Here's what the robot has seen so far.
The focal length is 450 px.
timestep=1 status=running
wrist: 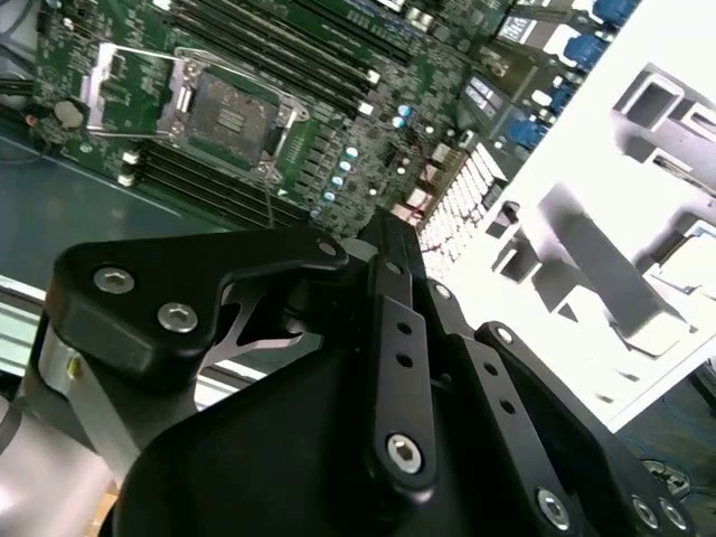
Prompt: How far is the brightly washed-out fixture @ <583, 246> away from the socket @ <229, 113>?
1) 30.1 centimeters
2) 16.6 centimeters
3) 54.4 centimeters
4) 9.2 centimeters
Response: 1

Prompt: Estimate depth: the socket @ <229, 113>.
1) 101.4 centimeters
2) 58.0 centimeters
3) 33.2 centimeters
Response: 3

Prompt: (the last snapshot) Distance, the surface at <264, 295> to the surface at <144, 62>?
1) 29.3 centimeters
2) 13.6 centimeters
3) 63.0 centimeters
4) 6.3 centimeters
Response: 1

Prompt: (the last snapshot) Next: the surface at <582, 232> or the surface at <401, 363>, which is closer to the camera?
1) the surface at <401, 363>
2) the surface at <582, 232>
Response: 1

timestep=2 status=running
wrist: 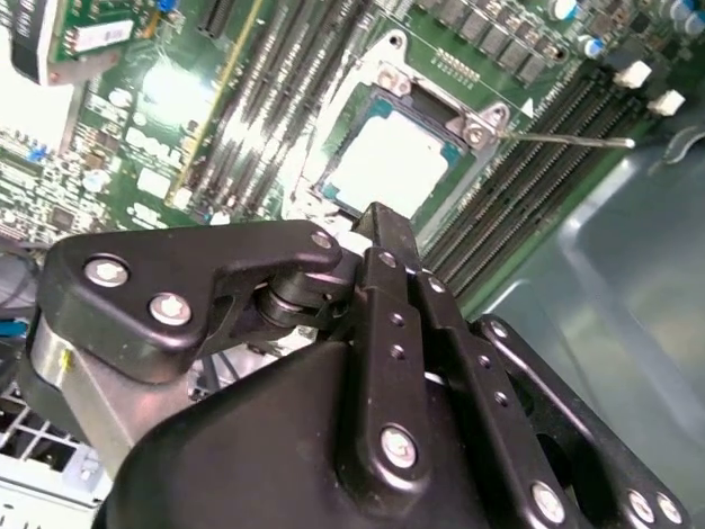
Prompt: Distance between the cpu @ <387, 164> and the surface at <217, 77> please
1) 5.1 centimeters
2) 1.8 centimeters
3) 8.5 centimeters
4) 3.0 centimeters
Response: 3

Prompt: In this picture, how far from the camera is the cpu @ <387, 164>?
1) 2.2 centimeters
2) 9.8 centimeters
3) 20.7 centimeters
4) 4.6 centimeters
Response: 3

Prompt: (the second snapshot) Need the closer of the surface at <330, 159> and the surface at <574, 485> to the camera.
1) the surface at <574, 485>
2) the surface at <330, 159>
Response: 1

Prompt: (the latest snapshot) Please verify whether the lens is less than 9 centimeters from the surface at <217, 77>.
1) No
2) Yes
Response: 1

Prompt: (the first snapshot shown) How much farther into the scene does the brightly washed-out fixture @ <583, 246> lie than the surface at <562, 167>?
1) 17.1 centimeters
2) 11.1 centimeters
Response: 1

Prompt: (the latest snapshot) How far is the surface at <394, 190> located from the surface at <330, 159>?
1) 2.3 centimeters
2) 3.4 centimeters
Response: 2

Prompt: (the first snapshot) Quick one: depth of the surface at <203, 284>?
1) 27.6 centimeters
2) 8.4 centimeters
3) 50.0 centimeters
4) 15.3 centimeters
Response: 2

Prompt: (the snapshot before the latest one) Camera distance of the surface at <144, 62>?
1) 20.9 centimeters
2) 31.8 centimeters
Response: 2

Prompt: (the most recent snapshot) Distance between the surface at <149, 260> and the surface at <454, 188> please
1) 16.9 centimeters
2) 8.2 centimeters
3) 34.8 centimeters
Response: 1

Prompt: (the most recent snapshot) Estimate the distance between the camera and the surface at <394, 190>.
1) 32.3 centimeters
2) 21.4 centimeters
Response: 2

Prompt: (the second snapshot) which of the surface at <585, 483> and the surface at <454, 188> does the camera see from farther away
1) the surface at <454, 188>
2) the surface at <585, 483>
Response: 1

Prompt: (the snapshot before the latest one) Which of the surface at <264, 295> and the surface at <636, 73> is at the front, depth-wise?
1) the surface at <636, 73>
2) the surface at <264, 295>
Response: 2

